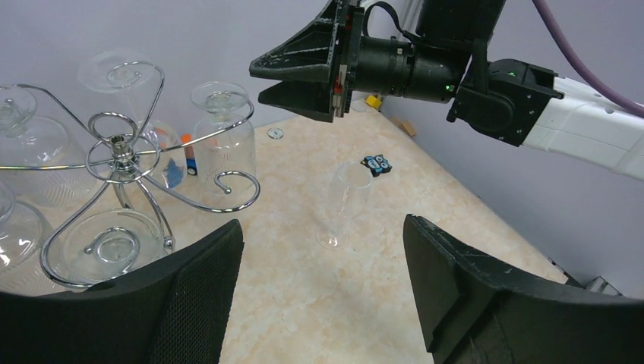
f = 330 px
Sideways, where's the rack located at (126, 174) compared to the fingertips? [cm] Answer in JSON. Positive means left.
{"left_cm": 17.6}

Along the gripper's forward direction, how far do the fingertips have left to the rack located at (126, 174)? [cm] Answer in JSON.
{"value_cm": 10.7}

